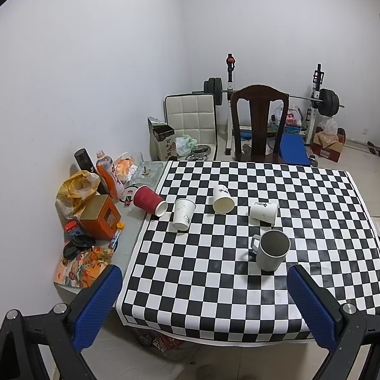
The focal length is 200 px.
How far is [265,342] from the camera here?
1.266 feet

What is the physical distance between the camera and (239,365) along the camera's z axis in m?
0.746

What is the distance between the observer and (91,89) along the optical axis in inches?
26.82

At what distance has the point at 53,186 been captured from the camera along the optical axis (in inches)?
22.19

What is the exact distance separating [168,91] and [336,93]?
201.8 centimetres

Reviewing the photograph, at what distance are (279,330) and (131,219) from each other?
23.41 inches

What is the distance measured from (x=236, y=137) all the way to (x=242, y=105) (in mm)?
1168

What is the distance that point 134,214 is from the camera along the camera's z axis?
0.719m

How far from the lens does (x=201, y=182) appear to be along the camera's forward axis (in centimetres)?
78.7

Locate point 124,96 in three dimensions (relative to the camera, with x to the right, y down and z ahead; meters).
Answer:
(-0.345, -0.491, 0.935)

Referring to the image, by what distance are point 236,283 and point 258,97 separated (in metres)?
1.189

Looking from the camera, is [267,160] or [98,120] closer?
[98,120]

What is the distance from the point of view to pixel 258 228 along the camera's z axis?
597 millimetres

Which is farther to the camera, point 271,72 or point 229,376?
point 271,72

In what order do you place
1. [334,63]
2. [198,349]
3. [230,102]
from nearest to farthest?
[198,349]
[230,102]
[334,63]

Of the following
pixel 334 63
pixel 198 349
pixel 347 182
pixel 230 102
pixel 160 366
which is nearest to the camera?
pixel 160 366

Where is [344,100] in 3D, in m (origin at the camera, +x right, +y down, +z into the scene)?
(1.913, -1.204, 1.788)

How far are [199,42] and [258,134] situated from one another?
135.5 cm

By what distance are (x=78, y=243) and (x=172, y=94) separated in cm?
145.6

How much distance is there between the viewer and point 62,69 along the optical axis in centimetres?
49.7

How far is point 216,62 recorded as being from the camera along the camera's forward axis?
1901 millimetres

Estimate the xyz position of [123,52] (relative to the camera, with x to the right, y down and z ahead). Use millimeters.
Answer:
(-355, -720, 822)

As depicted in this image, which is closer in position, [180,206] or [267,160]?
[180,206]
